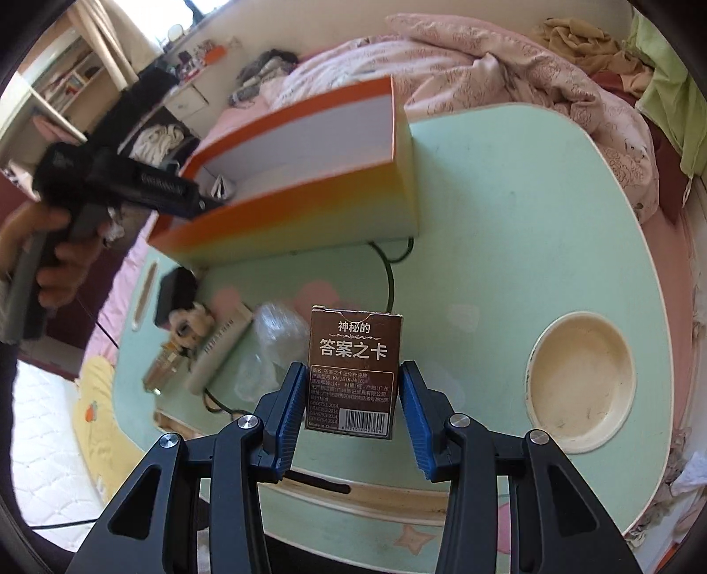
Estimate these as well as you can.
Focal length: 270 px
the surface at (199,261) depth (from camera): 23.8 cm
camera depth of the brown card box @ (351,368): 11.1 cm
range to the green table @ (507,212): 15.9 cm
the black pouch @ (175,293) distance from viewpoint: 21.8 cm
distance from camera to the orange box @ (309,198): 15.1 cm
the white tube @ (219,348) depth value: 18.8 cm
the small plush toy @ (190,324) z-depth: 19.1 cm
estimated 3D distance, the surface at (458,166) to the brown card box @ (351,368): 17.8 cm
